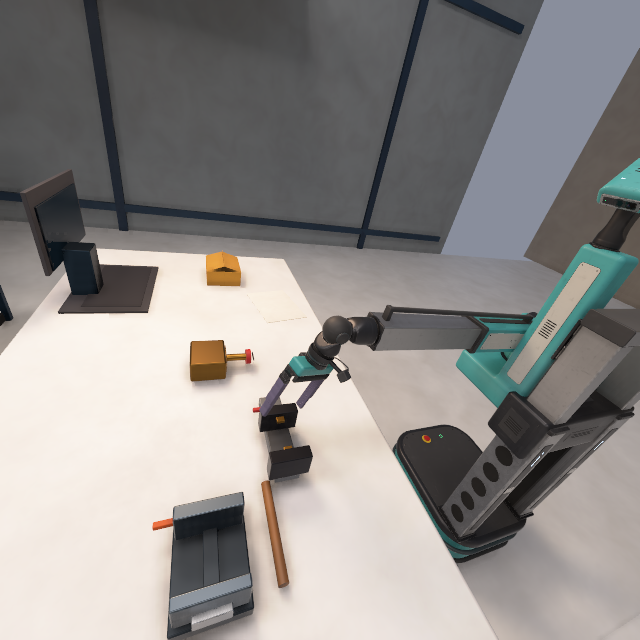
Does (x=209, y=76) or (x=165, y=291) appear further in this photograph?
(x=209, y=76)

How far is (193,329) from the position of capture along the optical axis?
1313 mm

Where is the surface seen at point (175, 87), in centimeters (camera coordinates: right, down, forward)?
(-162.3, -261.2, 342.3)

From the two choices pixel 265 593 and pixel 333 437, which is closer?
pixel 265 593

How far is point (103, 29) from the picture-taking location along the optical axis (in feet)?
9.917

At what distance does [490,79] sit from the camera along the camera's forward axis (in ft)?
14.581

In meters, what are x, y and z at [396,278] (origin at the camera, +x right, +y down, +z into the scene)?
(1.100, -0.597, 4.380)

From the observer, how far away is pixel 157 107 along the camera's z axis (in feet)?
11.378

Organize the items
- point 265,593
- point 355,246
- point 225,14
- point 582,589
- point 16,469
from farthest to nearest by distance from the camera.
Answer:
point 355,246
point 225,14
point 582,589
point 16,469
point 265,593

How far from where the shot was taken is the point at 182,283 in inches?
64.17

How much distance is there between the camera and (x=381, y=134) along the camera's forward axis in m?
4.389

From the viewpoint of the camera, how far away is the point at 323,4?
3.431 metres

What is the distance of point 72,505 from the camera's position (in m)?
0.690

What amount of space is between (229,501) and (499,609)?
142.4 cm

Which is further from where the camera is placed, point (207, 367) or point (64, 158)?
point (64, 158)

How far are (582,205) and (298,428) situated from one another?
305.30 inches

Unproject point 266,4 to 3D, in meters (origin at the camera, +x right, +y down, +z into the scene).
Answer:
(-0.577, -3.404, 3.287)

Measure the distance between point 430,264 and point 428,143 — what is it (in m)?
1.861

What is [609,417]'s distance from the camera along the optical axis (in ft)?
3.320

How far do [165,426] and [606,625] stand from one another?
6.587ft

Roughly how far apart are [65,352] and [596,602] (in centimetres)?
246.1

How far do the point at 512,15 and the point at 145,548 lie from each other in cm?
642.7

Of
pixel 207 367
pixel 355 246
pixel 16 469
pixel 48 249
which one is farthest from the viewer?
pixel 355 246
